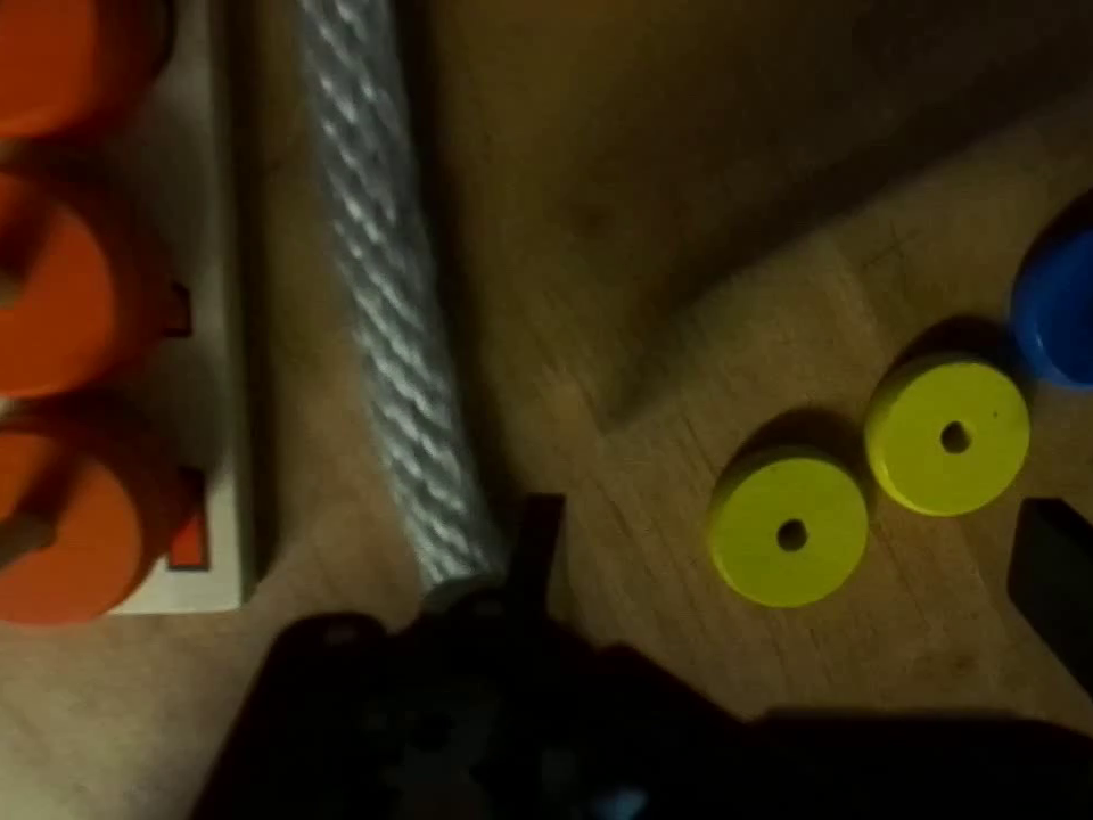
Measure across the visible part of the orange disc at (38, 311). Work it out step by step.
True size ≈ 3.4 cm
Edges: (38, 179), (38, 395)
Size in pixels = 395 − 179 = 216 px
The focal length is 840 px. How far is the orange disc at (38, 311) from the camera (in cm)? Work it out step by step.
Depth = focal length × true size ÷ size in pixels = 840 × 3.4 ÷ 216 = 13.2 cm
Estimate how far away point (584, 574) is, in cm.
19.0
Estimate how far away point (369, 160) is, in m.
0.150
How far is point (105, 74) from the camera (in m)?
0.131
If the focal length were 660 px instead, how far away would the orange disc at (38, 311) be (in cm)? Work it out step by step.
Depth = focal length × true size ÷ size in pixels = 660 × 3.4 ÷ 216 = 10.4 cm
